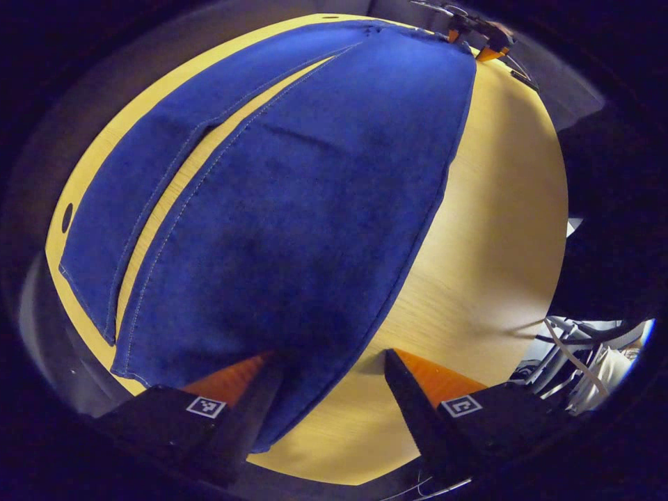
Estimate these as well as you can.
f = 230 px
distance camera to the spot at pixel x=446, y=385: 7.8 cm
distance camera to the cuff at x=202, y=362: 11.8 cm
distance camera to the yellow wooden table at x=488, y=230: 14.8 cm
